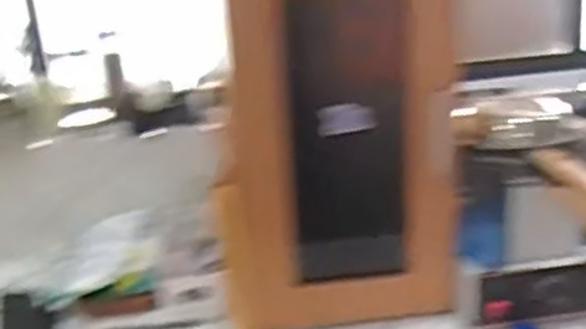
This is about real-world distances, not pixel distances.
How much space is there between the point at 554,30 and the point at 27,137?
0.908m

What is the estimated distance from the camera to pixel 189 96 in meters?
1.370

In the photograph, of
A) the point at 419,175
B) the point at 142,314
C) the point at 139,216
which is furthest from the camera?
the point at 139,216

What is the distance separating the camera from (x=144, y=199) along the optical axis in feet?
4.429

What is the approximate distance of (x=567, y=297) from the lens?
1066 mm

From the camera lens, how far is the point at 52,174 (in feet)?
4.405

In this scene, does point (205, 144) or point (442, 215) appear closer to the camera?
point (442, 215)

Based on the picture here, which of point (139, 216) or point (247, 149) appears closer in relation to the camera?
point (247, 149)

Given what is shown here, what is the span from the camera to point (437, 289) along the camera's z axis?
3.756 ft

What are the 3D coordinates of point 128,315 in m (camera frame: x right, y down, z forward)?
(-0.226, 0.210, 1.190)

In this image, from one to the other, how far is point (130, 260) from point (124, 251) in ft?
0.097

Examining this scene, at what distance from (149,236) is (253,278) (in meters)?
0.287

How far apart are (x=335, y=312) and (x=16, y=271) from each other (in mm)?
514

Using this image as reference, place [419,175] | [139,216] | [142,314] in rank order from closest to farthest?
1. [419,175]
2. [142,314]
3. [139,216]

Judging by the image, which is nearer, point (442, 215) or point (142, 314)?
point (442, 215)

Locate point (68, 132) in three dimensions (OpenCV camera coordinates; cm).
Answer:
(-35.0, -5.0, 137.3)

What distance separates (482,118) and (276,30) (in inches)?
13.63

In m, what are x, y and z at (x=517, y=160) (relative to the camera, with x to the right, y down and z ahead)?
(0.290, -0.005, 1.084)

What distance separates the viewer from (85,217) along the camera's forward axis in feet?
4.397

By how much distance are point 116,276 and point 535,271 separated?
0.590 m

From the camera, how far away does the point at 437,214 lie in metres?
1.070

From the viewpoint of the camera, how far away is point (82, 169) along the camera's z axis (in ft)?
4.425

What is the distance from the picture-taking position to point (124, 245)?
4.276 ft
